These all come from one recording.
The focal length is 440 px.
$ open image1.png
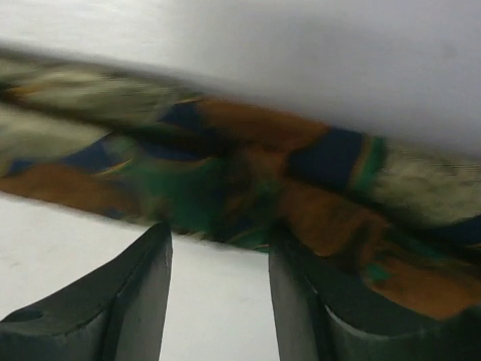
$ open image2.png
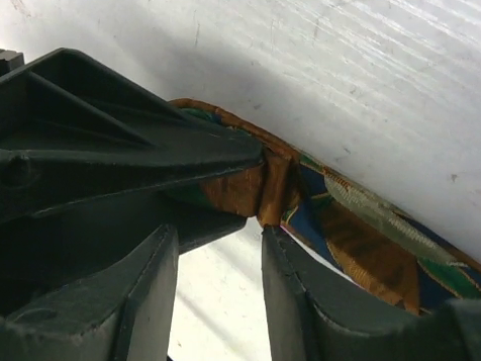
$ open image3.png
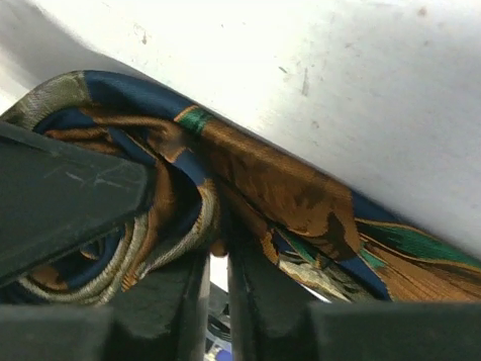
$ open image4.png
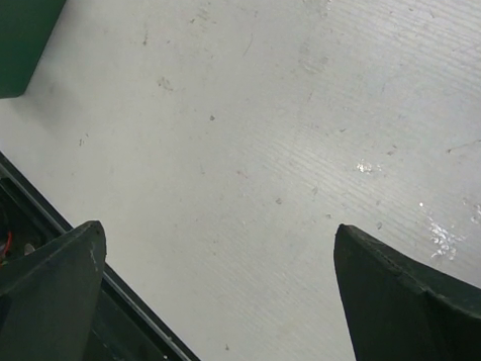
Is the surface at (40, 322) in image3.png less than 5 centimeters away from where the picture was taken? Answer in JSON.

{"answer": true}

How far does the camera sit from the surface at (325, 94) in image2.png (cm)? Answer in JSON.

{"answer_cm": 14.0}

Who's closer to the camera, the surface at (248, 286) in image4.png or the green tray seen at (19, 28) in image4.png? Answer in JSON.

{"answer": "surface at (248, 286) in image4.png"}

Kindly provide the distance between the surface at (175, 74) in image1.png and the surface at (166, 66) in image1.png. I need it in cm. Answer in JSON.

{"answer_cm": 0.3}

